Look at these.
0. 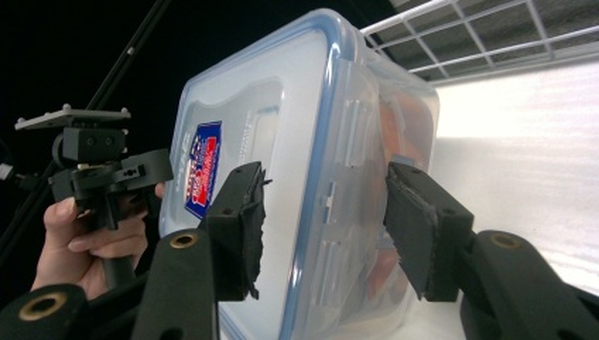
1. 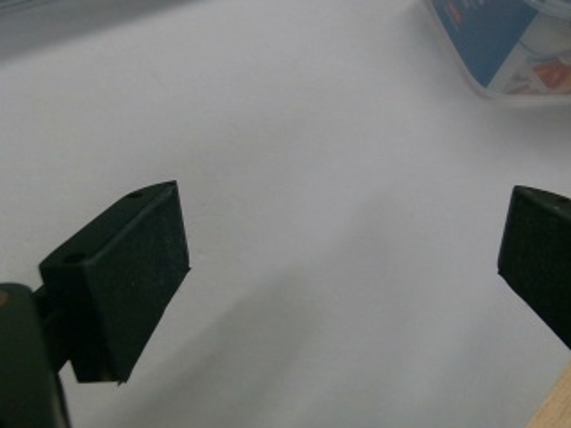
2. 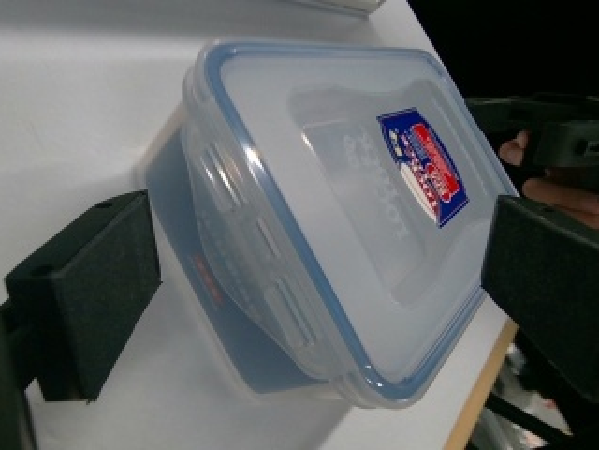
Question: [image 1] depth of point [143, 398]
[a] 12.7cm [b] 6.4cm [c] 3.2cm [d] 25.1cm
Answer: a

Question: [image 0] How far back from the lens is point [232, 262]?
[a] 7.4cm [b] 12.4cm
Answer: a

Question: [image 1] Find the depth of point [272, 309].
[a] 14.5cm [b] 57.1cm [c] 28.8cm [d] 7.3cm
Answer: a

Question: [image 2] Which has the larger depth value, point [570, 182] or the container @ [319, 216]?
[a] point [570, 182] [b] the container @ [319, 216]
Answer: a

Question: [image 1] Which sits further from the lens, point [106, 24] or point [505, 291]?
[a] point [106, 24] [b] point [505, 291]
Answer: a

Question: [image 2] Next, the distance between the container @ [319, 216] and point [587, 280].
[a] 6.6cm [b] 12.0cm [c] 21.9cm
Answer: a

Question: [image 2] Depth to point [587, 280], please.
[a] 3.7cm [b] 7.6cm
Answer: b

